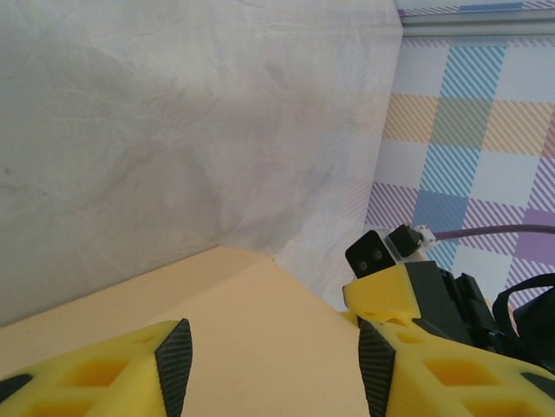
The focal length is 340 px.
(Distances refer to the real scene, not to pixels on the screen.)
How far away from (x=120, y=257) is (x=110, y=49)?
91mm

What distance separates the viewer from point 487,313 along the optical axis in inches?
8.49

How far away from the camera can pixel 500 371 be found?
2.45 inches

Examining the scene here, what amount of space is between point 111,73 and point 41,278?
0.282ft

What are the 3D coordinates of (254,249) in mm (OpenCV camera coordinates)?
(-15, 33, 279)

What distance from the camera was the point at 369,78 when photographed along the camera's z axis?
18.28 inches

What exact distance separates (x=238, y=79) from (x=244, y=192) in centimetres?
7.7

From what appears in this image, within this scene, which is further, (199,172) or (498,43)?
(498,43)

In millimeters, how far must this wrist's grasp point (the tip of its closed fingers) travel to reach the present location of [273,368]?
48

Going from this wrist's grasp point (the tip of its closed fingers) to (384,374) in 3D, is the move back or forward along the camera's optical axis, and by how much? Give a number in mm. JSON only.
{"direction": "back", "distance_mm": 19}

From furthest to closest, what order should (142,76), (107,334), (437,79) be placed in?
(437,79) > (142,76) > (107,334)

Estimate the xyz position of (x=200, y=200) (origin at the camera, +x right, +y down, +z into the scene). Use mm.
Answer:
(-43, -6, 205)

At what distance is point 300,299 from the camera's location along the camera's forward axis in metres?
0.181

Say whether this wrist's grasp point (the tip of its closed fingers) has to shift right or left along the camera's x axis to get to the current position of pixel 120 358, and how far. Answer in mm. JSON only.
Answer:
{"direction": "left", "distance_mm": 32}

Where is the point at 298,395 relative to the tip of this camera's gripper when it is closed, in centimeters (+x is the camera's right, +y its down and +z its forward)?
(0.9, 3.4, 3.2)

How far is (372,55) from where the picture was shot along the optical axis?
0.454m

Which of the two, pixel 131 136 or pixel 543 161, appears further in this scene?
pixel 543 161

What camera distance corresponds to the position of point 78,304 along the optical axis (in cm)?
14.4

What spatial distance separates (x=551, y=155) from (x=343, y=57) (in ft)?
1.443

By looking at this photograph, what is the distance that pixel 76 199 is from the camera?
0.448ft

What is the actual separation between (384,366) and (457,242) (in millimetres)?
647

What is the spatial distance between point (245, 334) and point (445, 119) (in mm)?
630

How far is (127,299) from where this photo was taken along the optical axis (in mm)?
152

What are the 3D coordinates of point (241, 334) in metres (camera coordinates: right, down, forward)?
(-0.013, 0.053, 0.144)

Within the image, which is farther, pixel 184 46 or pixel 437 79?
pixel 437 79

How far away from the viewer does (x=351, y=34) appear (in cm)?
37.0

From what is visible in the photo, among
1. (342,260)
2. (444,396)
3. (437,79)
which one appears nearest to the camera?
(444,396)
